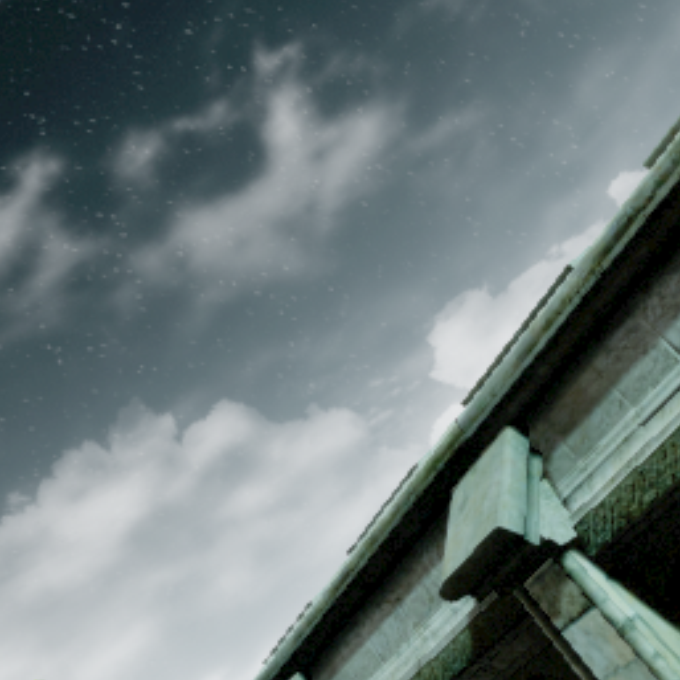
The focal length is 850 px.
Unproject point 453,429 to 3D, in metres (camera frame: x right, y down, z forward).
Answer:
(0.72, 0.56, 5.49)

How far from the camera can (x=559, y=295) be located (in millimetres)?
4705

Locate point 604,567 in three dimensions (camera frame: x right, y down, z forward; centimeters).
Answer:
(148, 127, 492)

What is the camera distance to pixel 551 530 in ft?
15.9

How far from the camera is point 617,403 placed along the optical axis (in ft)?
15.7

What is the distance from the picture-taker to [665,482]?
14.6ft

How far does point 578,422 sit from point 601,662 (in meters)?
1.33

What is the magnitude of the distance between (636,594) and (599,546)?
35 centimetres

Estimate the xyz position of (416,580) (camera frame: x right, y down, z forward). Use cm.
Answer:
(55, 174, 629)

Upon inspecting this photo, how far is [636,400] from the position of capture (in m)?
4.70

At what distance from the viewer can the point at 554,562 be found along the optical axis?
4947mm

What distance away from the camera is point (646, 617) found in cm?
478

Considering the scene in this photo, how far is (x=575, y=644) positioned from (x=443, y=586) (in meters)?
0.79

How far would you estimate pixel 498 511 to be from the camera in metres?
4.76

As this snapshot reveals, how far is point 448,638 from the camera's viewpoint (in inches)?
232
